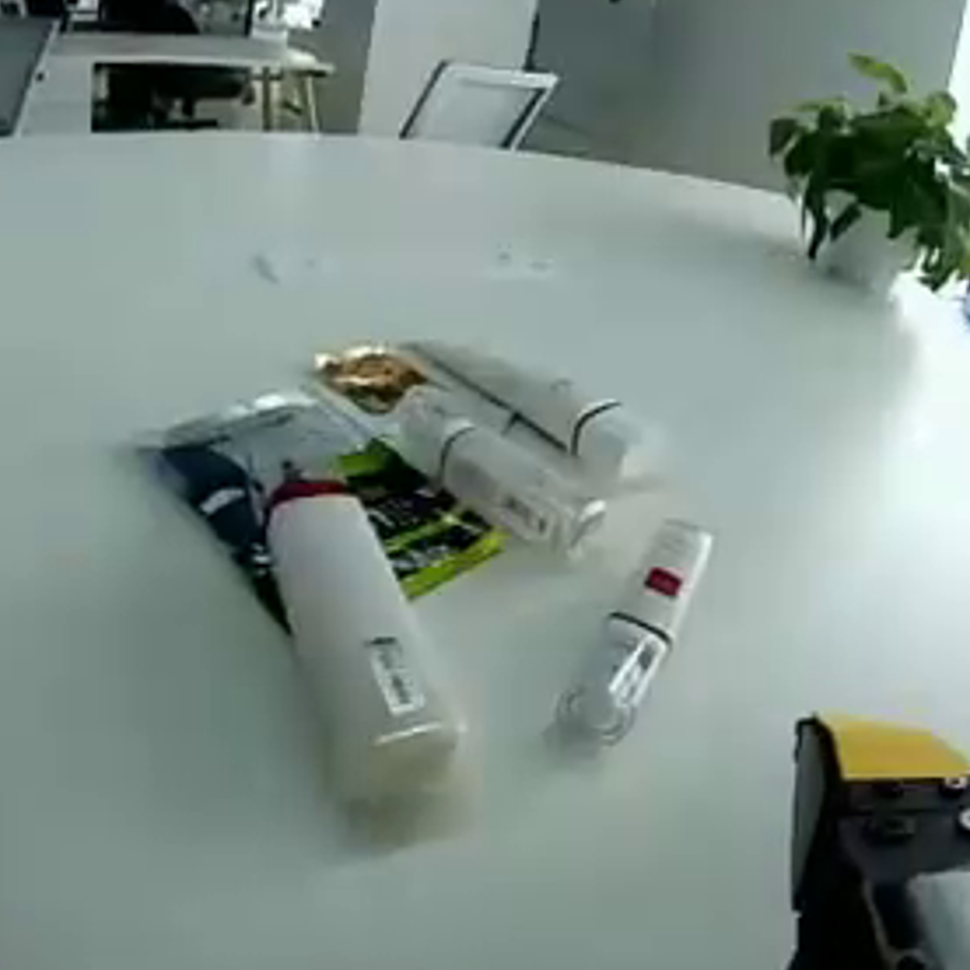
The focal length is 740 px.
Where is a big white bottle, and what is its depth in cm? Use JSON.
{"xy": [365, 663], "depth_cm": 22.7}
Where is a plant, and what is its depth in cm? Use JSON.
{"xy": [887, 155], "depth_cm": 81.4}
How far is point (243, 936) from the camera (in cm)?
17.1
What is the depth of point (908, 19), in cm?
187.1
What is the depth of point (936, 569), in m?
0.37
